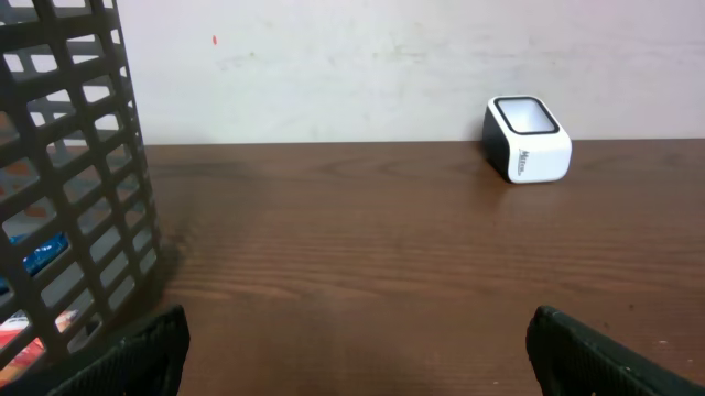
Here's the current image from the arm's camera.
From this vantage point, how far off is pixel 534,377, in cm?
approx. 25.0 cm
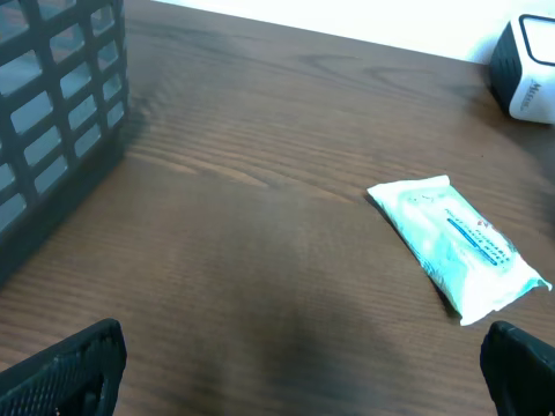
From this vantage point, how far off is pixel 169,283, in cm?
approx. 24.9 cm
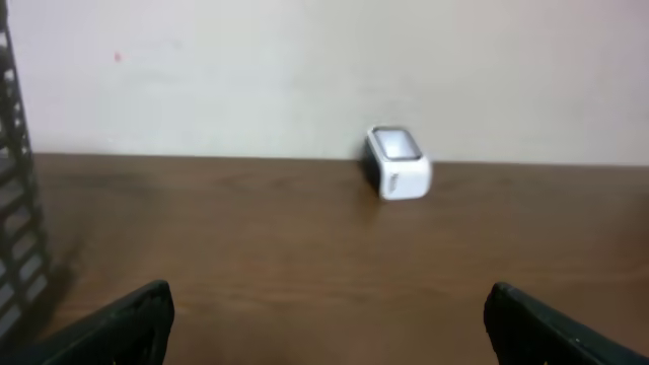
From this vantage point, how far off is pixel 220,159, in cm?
approx. 60.1 cm
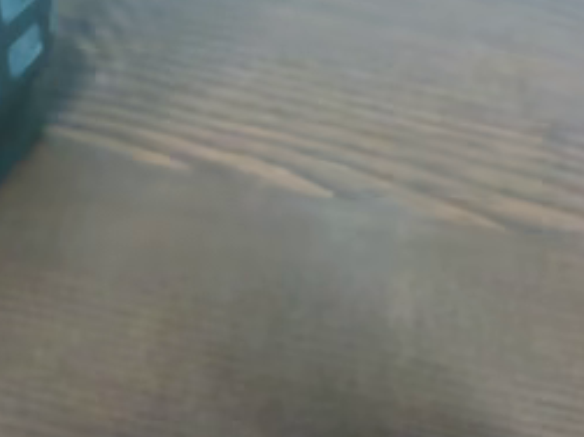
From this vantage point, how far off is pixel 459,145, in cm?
approx. 34.5 cm
